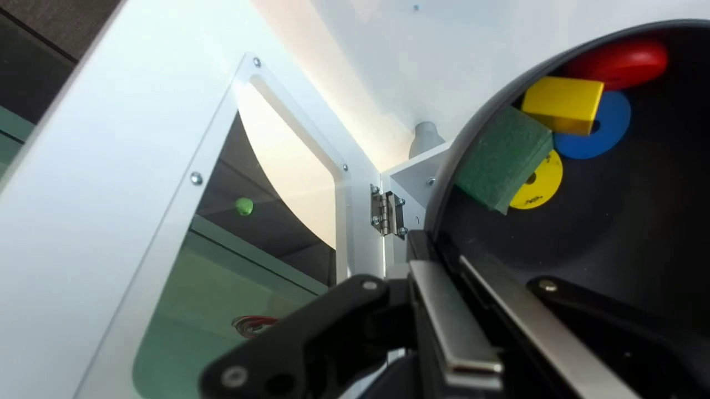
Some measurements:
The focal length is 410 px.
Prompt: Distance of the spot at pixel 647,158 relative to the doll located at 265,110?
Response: not in the image

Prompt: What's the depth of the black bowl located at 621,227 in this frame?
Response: 22.1 centimeters

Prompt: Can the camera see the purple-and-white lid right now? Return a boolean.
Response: false

